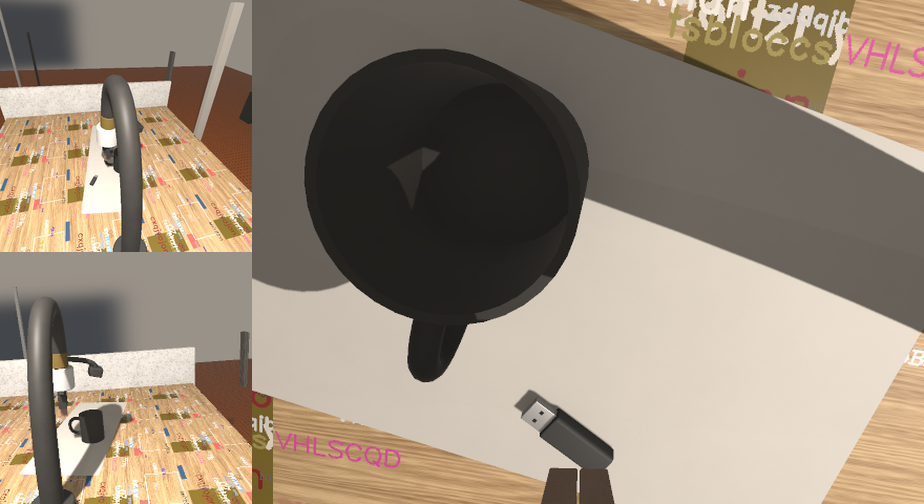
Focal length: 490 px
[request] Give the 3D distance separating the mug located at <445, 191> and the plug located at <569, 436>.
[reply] roughly 12.3 cm
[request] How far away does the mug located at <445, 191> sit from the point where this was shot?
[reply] About 20.4 cm from the camera.
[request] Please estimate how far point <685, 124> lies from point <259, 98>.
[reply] About 17.4 cm.
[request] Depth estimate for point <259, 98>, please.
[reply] Looks like 20.0 cm.
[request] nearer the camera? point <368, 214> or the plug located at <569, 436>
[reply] Point <368, 214> is closer.
